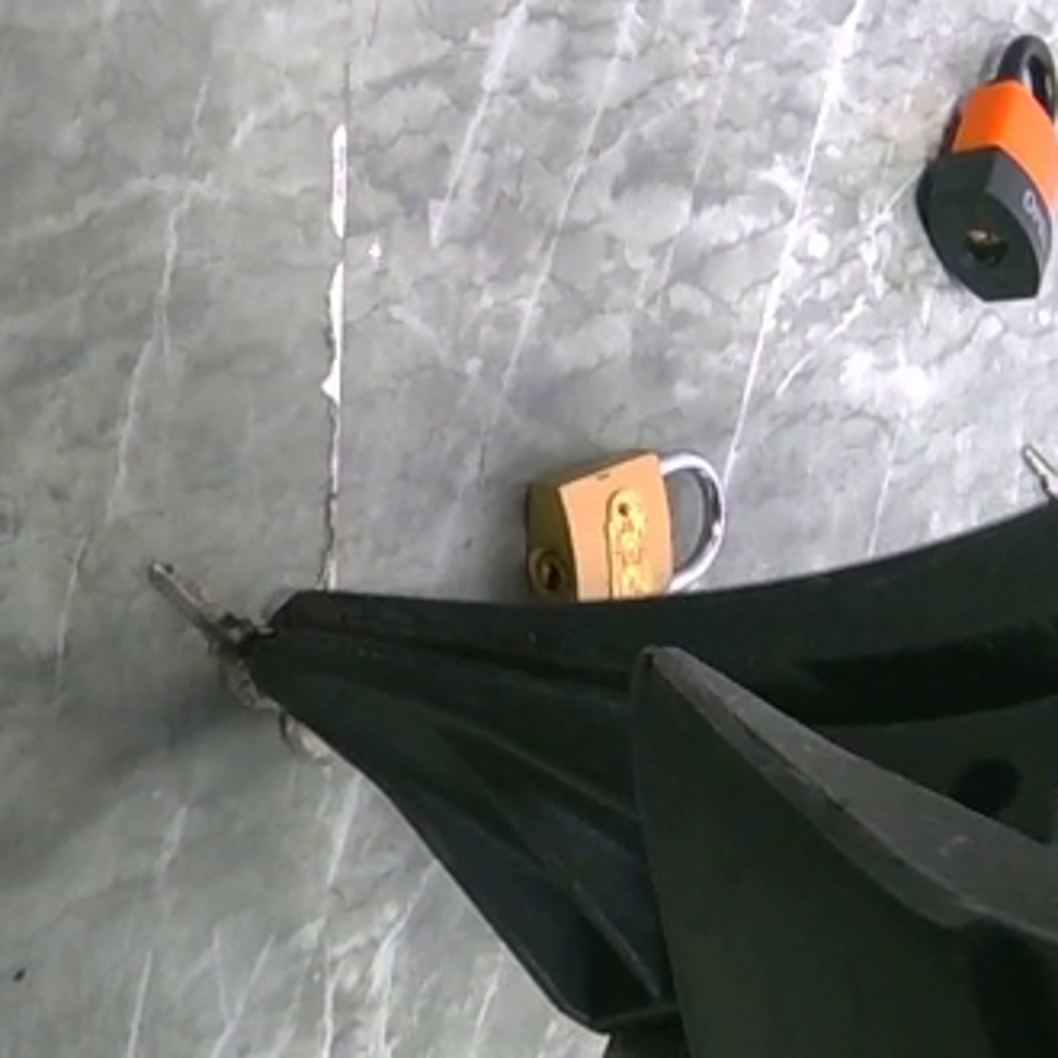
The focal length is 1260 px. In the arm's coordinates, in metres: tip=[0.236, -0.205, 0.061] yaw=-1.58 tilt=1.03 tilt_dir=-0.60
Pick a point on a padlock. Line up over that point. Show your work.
Padlock: pixel (989, 193)
Spot straight below the gripper: (81, 601)
Gap right in the image ~ 0.245 m
Gap up in the image ~ 0.084 m
Image right, in the arm's axes = (cos(yaw), sin(yaw)) = (cos(-1.58), sin(-1.58)) = (-0.009, -1.000)
Image up, in the arm's axes = (-sin(yaw), cos(yaw)) = (1.000, -0.009)
Move = gap right * image right + gap up * image up = 0.245 * (-0.009, -1.000) + 0.084 * (1.000, -0.009) = (0.082, -0.246) m
New position = tip + move = (0.236, -0.205) + (0.082, -0.246) = (0.318, -0.451) m
Length of the move = sqrt(0.082**2 + (-0.246)**2) = 0.259 m
Lined up already (within 0.02 m)? 0.259 >= 0.02, so no
